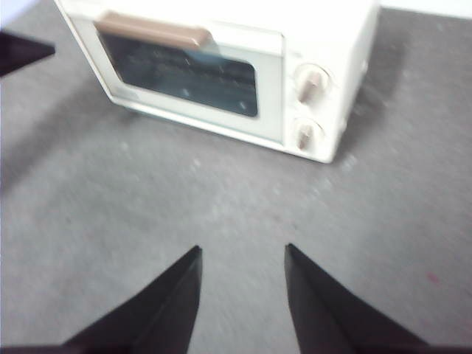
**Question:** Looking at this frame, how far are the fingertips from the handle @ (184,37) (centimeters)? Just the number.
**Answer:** 28.3

